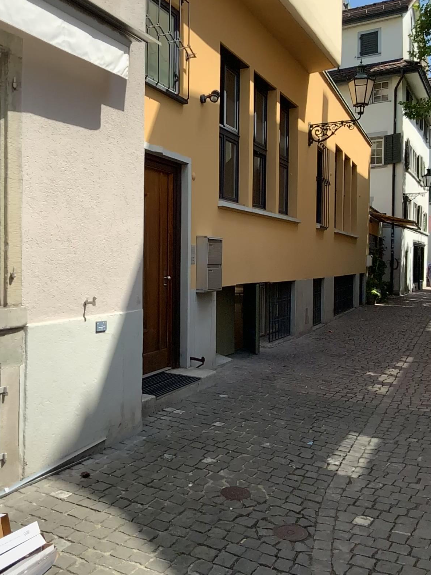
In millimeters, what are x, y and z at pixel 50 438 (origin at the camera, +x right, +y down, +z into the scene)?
(-1079, 988, 3870)

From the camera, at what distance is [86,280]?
4.14 metres

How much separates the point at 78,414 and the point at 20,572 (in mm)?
1646

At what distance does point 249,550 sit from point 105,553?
0.72 meters

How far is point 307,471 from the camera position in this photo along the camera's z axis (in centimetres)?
411

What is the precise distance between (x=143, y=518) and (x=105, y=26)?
3203 mm

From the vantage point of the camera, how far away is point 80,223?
13.3 feet

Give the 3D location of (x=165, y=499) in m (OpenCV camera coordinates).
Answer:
(-0.30, 1.26, 3.54)

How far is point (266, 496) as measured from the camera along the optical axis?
12.0ft

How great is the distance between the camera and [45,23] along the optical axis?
3.39 metres

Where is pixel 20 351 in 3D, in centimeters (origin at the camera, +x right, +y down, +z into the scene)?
(-119, 39, 360)

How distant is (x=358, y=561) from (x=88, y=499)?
1551mm

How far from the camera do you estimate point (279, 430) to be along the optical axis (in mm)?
4941

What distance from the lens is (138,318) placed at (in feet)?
15.3

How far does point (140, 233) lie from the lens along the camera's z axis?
4.70 metres

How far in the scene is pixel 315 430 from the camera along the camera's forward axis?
5.00m
